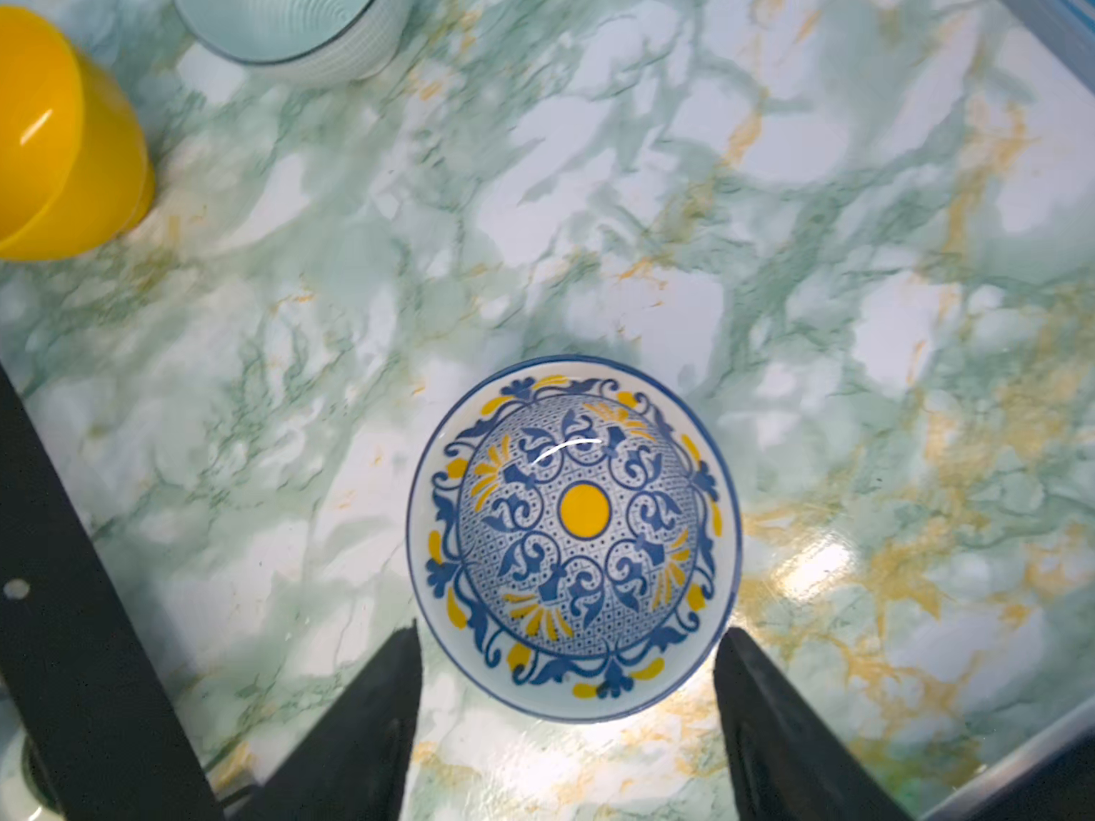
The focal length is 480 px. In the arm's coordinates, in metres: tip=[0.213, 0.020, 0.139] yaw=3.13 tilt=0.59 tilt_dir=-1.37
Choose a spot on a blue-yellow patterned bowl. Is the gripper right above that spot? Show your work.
Blue-yellow patterned bowl: at (576, 536)
Going straight down, the gripper lands at: (595, 537)
Gap right in the picture: about -0.008 m
Gap up in the picture: about 0.000 m
Picture right, in the arm's axes = (cos(yaw), sin(yaw)) = (cos(3.13), sin(3.13)) = (-1.000, 0.012)
Picture up, in the arm's axes = (-sin(yaw), cos(yaw)) = (-0.012, -1.000)
Move = gap right * picture right + gap up * picture up = -0.008 * (-1.000, 0.012) + 0.000 * (-0.012, -1.000) = (0.008, 0.000) m
New position = tip + move = (0.213, 0.020) + (0.008, 0.000) = (0.221, 0.020) m
Distance to move = sqrt(0.008^2 + 0.000^2) = 0.008 m
Lined up (within 0.02 m)? 0.008 < 0.02, so yes
